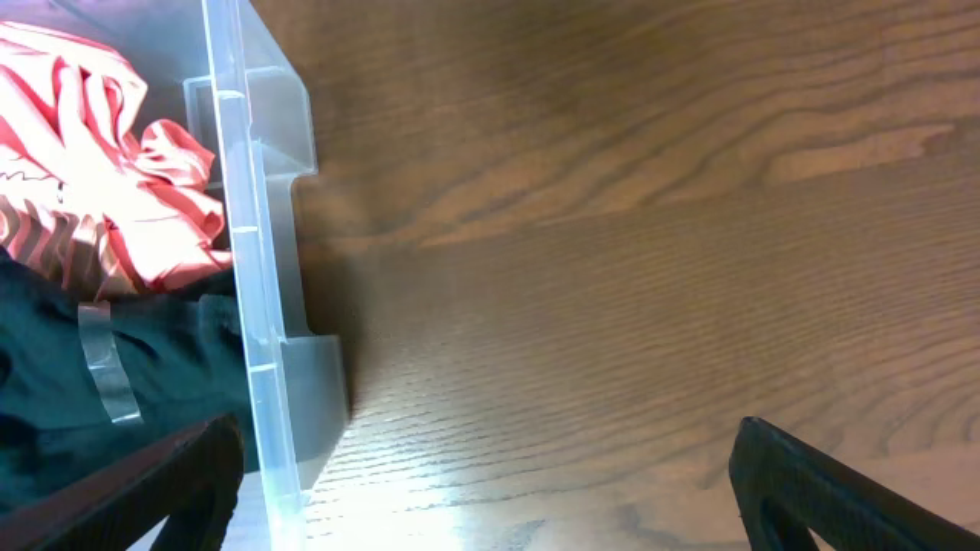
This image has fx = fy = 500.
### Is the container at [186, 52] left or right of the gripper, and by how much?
0.190m to the left

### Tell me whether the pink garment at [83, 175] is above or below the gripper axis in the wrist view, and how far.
0.013m up

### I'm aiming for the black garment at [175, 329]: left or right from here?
left

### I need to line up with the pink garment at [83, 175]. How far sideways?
0.205m to the left

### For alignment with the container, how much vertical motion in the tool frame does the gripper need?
0.069m up

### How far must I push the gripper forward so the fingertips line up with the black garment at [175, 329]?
roughly 0.129m

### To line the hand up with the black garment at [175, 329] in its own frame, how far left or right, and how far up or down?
0.148m to the left; 0.050m down

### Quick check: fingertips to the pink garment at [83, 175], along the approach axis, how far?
roughly 0.174m

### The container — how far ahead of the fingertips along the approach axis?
roughly 0.265m

